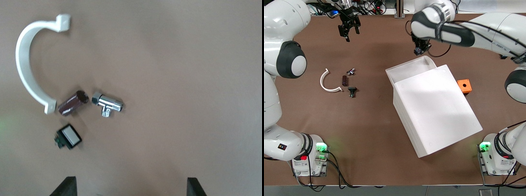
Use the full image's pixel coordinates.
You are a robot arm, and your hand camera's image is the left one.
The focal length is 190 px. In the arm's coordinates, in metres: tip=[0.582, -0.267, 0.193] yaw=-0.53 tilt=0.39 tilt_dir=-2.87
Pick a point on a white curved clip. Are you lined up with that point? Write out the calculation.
White curved clip: pixel (23, 61)
Where the gripper would land: (167, 113)
Error right in the image ≈ -0.296 m
Error up in the image ≈ 0.092 m
Image right, in the arm's axes = (cos(yaw), sin(yaw)) = (cos(-0.53), sin(-0.53)) = (0.863, -0.506)
Image up, in the arm's axes = (-sin(yaw), cos(yaw)) = (0.506, 0.863)
Move = error right · image right + error up · image up = -0.296 · (0.863, -0.506) + 0.092 · (0.506, 0.863) = (-0.209, 0.229) m
New position = tip + move = (0.582, -0.267) + (-0.209, 0.229) = (0.373, -0.038) m
Length of the move = √((-0.209)² + 0.229²) = 0.310 m
Lined up (within 0.02 m)? 0.310 ≥ 0.02, so no
